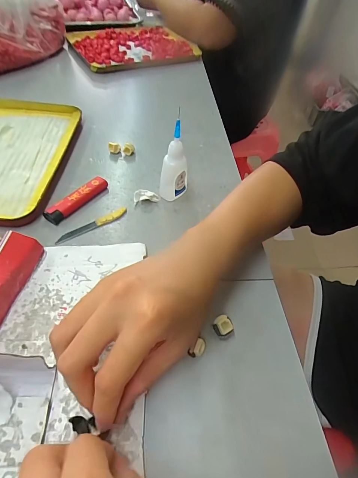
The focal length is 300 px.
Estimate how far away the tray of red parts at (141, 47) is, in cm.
67.2
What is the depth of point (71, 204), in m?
0.323
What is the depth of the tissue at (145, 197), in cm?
33.8
